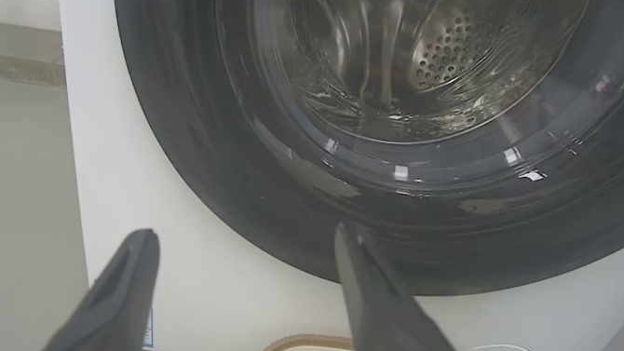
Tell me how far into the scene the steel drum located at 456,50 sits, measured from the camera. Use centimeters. roughly 41.7 cm
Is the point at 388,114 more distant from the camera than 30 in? nope
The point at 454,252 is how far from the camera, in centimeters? roughly 42.5 cm
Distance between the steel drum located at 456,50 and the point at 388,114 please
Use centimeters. roughly 7.8 cm
